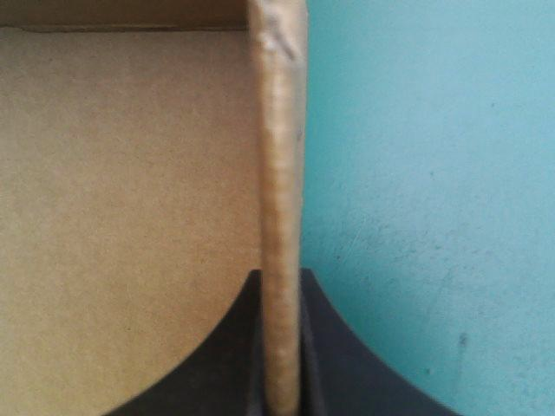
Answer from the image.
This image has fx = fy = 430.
**I'm checking: pixel (495, 74) further than 60 cm from the camera?**
no

**the depth at pixel (502, 257) (cm)? No need to be exact.**
That's 36 cm.

**Let me check the distance from pixel (546, 23) to pixel (495, 74). (Unit: cm) No need to be exact.**
I'd say 7 cm.

**Where along the depth axis is pixel (524, 132), counting from the camera (cm)? No need to be exact.**
Roughly 38 cm.

**What depth would a depth sensor at the camera report for pixel (546, 23) (cm)? No need to be exact.**
It's roughly 41 cm from the lens.

